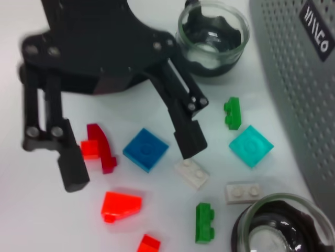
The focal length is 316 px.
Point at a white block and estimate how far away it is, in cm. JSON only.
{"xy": [190, 173], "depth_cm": 30.5}
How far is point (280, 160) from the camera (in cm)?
32.5
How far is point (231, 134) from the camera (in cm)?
33.1
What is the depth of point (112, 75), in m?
0.176
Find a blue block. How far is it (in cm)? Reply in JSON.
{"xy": [145, 149], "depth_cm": 30.0}
